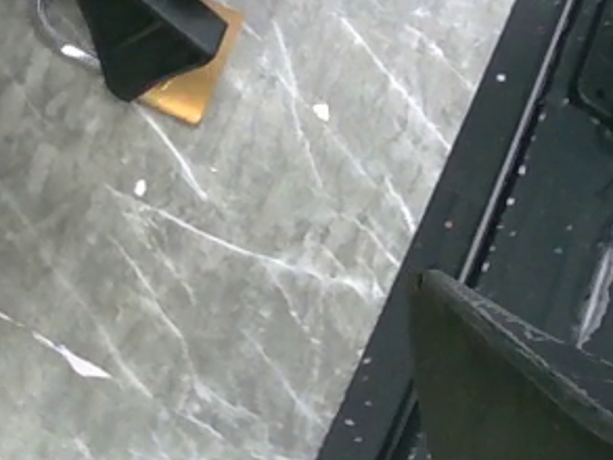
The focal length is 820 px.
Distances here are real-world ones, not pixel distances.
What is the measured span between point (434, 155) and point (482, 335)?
34.2 cm

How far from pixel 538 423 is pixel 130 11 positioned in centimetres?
25.8

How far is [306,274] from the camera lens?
0.407 m

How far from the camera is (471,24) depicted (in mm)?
479

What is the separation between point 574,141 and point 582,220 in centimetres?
4.7

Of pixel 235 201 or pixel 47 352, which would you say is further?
pixel 235 201

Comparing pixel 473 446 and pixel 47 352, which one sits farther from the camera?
pixel 47 352

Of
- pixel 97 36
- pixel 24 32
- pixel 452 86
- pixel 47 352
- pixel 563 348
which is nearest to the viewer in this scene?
pixel 563 348

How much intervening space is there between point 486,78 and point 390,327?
160mm

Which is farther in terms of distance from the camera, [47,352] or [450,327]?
[47,352]

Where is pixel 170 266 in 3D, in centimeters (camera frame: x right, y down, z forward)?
(-6.5, 1.7, 38.3)

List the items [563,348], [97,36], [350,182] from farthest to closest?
[350,182], [97,36], [563,348]

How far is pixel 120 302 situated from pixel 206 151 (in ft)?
0.284

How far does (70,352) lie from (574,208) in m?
0.283

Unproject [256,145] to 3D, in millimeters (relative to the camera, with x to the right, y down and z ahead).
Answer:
(-26, -43, 414)

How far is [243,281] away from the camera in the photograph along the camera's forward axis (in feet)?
1.294

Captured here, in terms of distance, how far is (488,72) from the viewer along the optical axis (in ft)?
1.574

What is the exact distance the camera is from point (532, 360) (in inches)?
4.04

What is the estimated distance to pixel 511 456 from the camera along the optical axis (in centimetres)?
10.3

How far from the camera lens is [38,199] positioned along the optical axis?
1.206ft

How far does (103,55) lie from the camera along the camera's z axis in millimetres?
339

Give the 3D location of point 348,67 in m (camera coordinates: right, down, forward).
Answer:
(0.022, -0.088, 0.444)

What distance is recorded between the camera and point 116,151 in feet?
1.268
